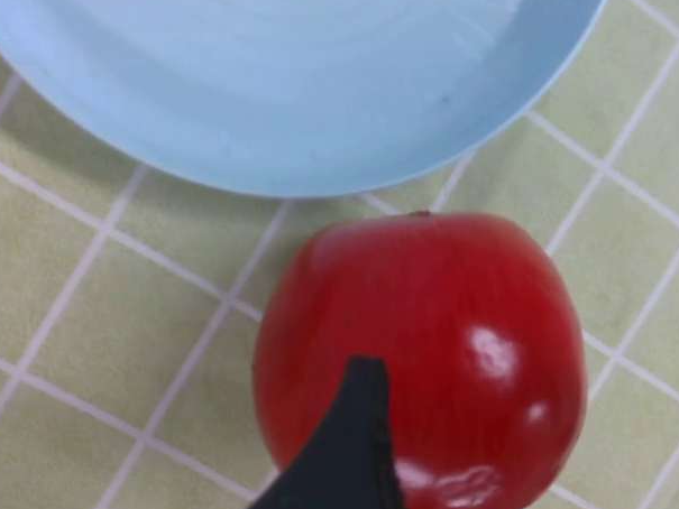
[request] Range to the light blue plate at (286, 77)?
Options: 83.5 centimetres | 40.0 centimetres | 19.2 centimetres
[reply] 19.2 centimetres
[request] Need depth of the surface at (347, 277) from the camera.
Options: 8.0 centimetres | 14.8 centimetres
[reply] 14.8 centimetres
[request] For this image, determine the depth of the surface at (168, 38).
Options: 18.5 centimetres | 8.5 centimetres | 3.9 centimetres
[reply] 18.5 centimetres
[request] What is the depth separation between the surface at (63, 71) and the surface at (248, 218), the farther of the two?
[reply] 2.6 centimetres
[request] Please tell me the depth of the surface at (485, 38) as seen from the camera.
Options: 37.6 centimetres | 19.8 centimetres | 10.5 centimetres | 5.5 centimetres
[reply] 19.8 centimetres
